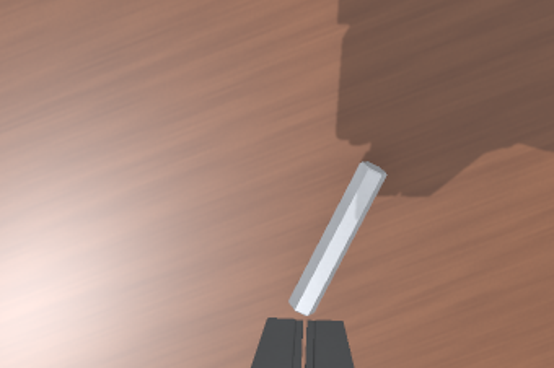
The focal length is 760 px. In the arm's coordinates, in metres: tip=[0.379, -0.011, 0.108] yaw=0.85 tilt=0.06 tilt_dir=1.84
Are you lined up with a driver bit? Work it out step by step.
Driver bit: pixel (338, 238)
Going straight down, the gripper lands at: (301, 259)
Offset right in the image ≈ 0.008 m
Offset up in the image ≈ 0.008 m
Image right, in the arm's axes = (cos(yaw), sin(yaw)) = (cos(0.85), sin(0.85)) = (0.660, 0.751)
Image up, in the arm's axes = (-sin(yaw), cos(yaw)) = (-0.751, 0.660)
Move = offset right × image right + offset up × image up = 0.008 × (0.660, 0.751) + 0.008 × (-0.751, 0.660) = (-0.001, 0.011) m
Goal = tip + move = (0.379, -0.011) + (-0.001, 0.011) = (0.378, 0.000) m
Length of the move = √((-0.001)² + 0.011²) = 0.011 m
Lined up (within 0.02 m)? 0.011 < 0.02, so yes
